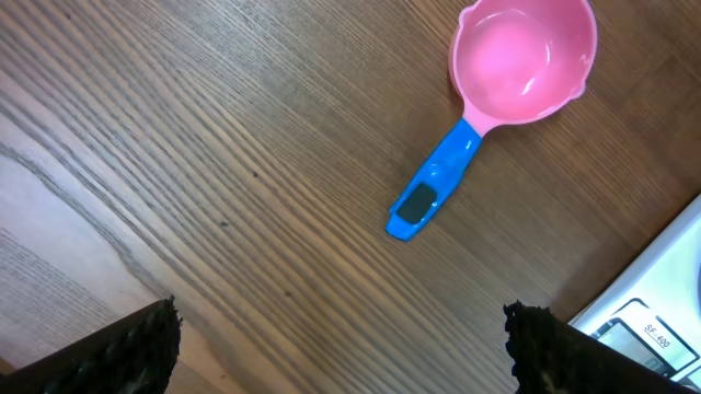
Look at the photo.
the scale @ (641, 317) vs the scoop gripper proximity	The scoop
